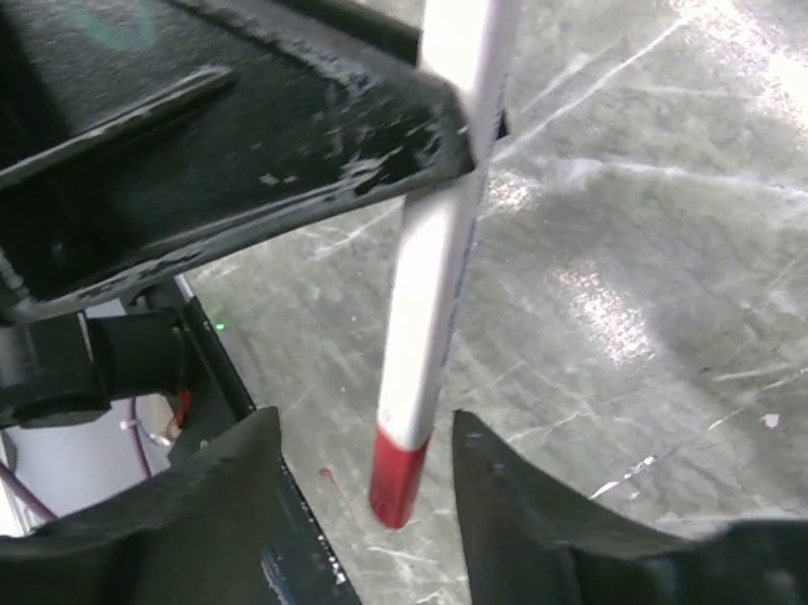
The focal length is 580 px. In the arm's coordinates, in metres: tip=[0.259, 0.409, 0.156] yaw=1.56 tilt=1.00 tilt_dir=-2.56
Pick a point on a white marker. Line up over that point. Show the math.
White marker: pixel (469, 36)
Where the gripper would land: (585, 368)
Offset right in the image ≈ 0.054 m, after correcting for the viewing angle (in raw pixels, the point is left of the landing spot)
Offset up in the image ≈ 0.069 m
Image right, in the arm's axes = (cos(yaw), sin(yaw)) = (cos(1.56), sin(1.56)) = (0.011, 1.000)
Image up, in the arm's axes = (-sin(yaw), cos(yaw)) = (-1.000, 0.011)
Move = offset right × image right + offset up × image up = 0.054 × (0.011, 1.000) + 0.069 × (-1.000, 0.011) = (-0.068, 0.055) m
New position = tip + move = (0.259, 0.409) + (-0.068, 0.055) = (0.191, 0.464) m
Distance to move = √((-0.068)² + 0.055²) = 0.087 m
Lined up already (within 0.02 m)? 0.087 ≥ 0.02, so no
